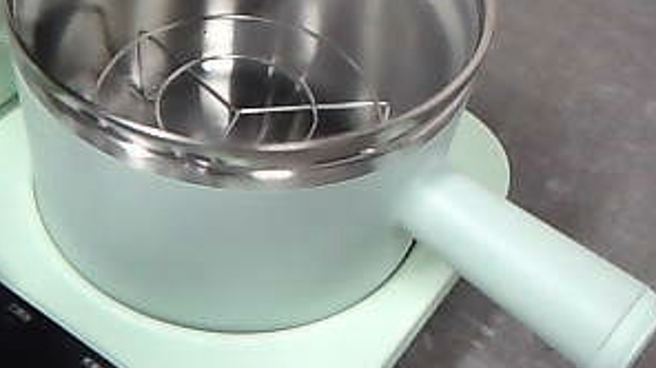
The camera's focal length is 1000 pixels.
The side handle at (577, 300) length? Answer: 3.2 inches.
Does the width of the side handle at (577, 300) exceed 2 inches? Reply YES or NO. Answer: NO.
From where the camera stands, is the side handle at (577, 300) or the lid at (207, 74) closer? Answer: The side handle.
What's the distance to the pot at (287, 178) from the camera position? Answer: 11.3 inches.
